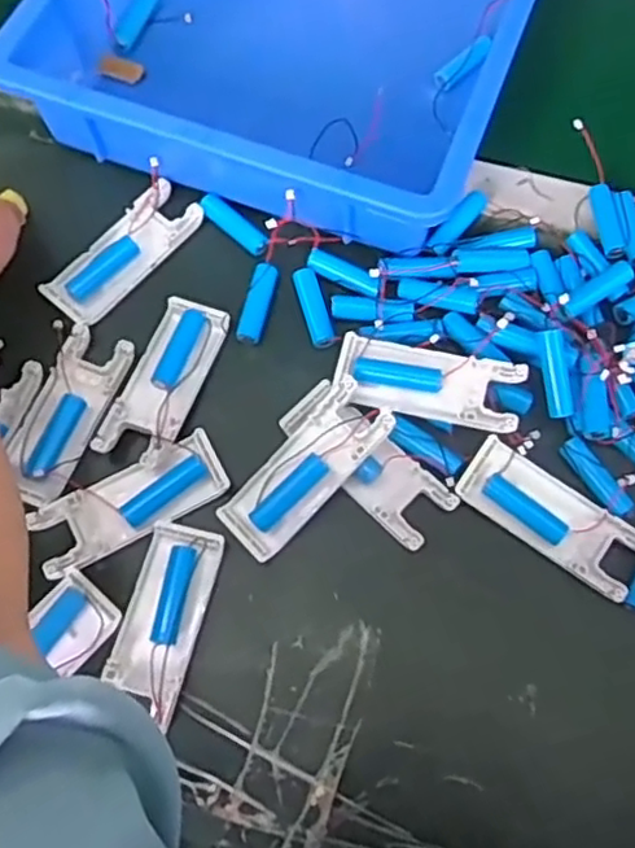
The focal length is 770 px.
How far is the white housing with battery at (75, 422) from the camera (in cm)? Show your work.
Endpoints: (124, 339), (32, 506)
Real size: about 11.0 cm
Size in the image = sqrt((124 - 32)^2 + (506 - 339)^2) = 191 px
Distance from the camera = focal length * real size / size in the image = 770 * 11.0 / 191 = 44.3 cm
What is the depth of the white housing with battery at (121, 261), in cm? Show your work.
Endpoints: (71, 320), (198, 203)
Real size: about 10.8 cm
Size in the image = sqrt((198 - 71)^2 + (320 - 203)^2) = 173 px
Distance from the camera = focal length * real size / size in the image = 770 * 10.8 / 173 = 48.1 cm
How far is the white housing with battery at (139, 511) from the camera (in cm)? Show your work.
Endpoints: (43, 567), (224, 469)
Real size: about 11.3 cm
Size in the image = sqrt((224 - 43)^2 + (567 - 469)^2) = 206 px
Distance from the camera = focal length * real size / size in the image = 770 * 11.3 / 206 = 42.2 cm
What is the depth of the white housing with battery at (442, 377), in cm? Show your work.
Endpoints: (334, 382), (517, 416)
Real size: about 10.7 cm
Size in the image = sqrt((517 - 334)^2 + (416 - 382)^2) = 186 px
Distance from the camera = focal length * real size / size in the image = 770 * 10.7 / 186 = 44.3 cm
